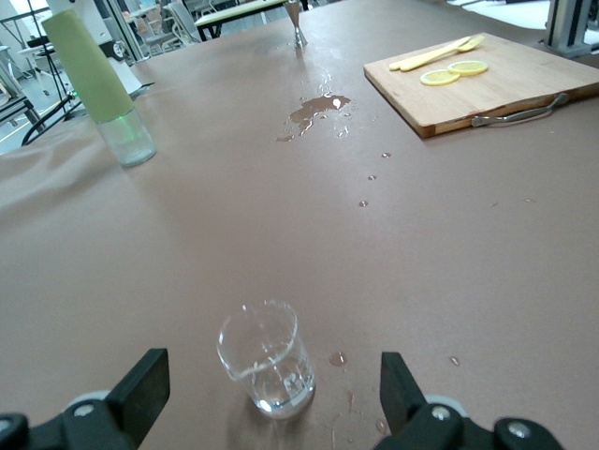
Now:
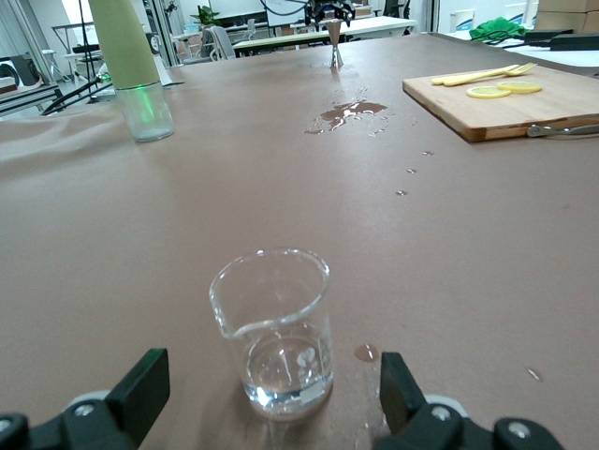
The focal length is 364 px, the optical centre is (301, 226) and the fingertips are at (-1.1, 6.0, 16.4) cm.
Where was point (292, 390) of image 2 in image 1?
[285, 398]
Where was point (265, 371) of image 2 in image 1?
[266, 385]
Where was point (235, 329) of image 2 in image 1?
[239, 372]
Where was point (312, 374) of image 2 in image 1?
[296, 389]
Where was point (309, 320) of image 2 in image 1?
[290, 353]
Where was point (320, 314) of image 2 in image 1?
[296, 348]
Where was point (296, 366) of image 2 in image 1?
[284, 385]
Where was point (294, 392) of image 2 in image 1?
[287, 399]
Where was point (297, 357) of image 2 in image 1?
[283, 380]
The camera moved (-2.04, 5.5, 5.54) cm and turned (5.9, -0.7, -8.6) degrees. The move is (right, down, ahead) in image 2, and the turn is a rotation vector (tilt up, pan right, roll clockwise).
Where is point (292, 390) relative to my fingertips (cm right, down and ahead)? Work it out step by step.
In image 1: (285, 398)
Lens distortion: small
Corrected for the turn = (285, 398) rotated by (-5.9, 0.7, 8.6) degrees = (259, 442)
Shift in y = 442 - 390 = 52 px
Pixels from centre = 442 - 226 = 216 px
Depth = (focal length × move down - pixels from centre × move ahead) / shift = (364 × 5.5 - 216 × 5.54) / 52 = (2002 - 1196.64) / 52 = 805.36 / 52 = 15.5 cm
Right of the camera = (x - centre x) × depth / focal length = (292 - 301) × 15.5 / 364 = -0.4 cm
Down from the camera = (y - centre y) × depth / focal length = (390 - 226) × 15.5 / 364 = 7.0 cm
Offset = (right, down, depth) - fingertips = (-0.4, 7.0, 15.5) - (-1.1, 6.0, 16.4) = (0.7, 1.0, -0.9) cm
If I closed now, would that point be between the fingertips? yes
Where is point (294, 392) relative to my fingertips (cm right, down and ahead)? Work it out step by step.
In image 1: (287, 399)
Lens distortion: small
Corrected for the turn = (287, 399) rotated by (-5.9, 0.7, 8.6) degrees = (261, 443)
Shift in y = 443 - 392 = 51 px
Pixels from centre = 443 - 226 = 217 px
Depth = (focal length × move down - pixels from centre × move ahead) / shift = (364 × 5.5 - 217 × 5.54) / 51 = (2002 - 1202.18) / 51 = 799.82 / 51 = 15.7 cm
Right of the camera = (x - centre x) × depth / focal length = (294 - 301) × 15.7 / 364 = -0.3 cm
Down from the camera = (y - centre y) × depth / focal length = (392 - 226) × 15.7 / 364 = 7.2 cm
Offset = (right, down, depth) - fingertips = (-0.3, 7.2, 15.7) - (-1.1, 6.0, 16.4) = (0.8, 1.2, -0.7) cm
If I closed now, would that point be between the fingertips? maybe
